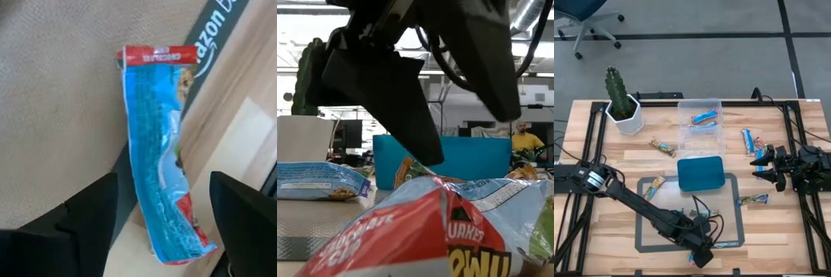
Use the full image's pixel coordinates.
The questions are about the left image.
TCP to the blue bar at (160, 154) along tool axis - 2.1 cm
